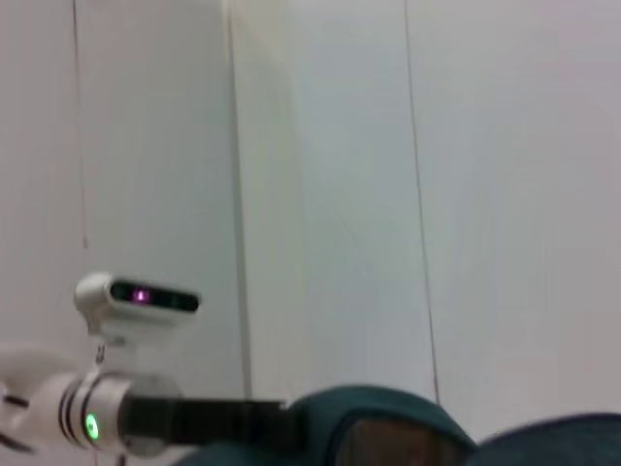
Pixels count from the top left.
Query: Are the camera and the surface at (49, 47) separated by more than 1m?
Result: Yes.
Query: Tell me how far it is between the surface at (332, 225) and the surface at (214, 225). Give it in m. Use a full sentence.
Result: A string stretched from the surface at (332, 225) to the surface at (214, 225) would measure 0.54m.
Query: For this image, determine the depth of the surface at (119, 247). Give it in m. Use a full sentence.
Result: Measured from the camera, the surface at (119, 247) is 1.40m away.
Query: For this image, is the camera closer to the surface at (131, 18) or not, when compared with the surface at (310, 298)?
Result: No.
